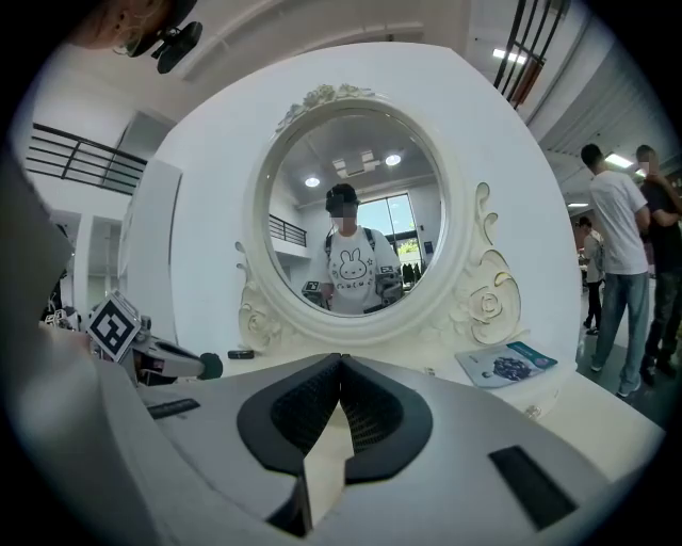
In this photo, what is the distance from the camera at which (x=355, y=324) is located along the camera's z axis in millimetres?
299

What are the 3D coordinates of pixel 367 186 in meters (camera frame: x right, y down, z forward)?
(0.061, -0.201, 0.344)

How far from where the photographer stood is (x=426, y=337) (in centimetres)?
26.6

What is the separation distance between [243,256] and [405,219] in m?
0.416

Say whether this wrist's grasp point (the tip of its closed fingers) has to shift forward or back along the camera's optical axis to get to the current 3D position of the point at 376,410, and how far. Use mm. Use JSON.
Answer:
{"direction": "back", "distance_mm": 44}

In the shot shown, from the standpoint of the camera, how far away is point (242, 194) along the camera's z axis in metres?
0.421

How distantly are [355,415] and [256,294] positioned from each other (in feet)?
1.237

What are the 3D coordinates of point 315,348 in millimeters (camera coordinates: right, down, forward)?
(-55, 166, 331)

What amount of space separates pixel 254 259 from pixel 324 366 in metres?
0.368

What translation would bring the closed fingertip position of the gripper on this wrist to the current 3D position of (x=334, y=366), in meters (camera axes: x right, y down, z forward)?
(0.003, 0.005, -0.015)

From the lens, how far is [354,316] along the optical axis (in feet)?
1.059

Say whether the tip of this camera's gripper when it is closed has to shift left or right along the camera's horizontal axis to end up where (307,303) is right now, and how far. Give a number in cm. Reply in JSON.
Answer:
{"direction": "left", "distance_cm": 6.9}

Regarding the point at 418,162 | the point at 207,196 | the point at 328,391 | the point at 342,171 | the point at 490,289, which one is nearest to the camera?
the point at 328,391

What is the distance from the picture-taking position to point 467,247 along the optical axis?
0.781ft

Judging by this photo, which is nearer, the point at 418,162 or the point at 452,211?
the point at 452,211

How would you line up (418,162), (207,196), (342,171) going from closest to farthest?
(418,162) → (342,171) → (207,196)

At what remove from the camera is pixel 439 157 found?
254 mm

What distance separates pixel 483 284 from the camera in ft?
0.758

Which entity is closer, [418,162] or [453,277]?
[453,277]

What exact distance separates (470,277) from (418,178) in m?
0.232

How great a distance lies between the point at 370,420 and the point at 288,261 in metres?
0.369

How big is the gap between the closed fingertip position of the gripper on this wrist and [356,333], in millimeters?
201

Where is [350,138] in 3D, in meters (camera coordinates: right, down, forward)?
(0.025, -0.363, 0.359)

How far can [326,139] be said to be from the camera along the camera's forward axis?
1.243 ft

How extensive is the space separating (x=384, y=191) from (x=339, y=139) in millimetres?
215

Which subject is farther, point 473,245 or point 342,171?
point 342,171

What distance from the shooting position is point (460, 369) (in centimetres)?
20.0
